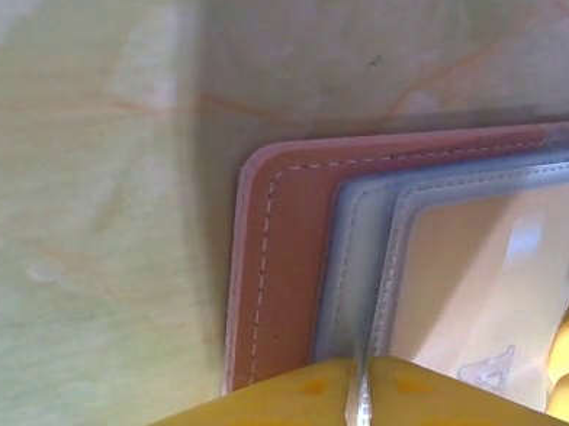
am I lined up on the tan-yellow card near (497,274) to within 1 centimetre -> no
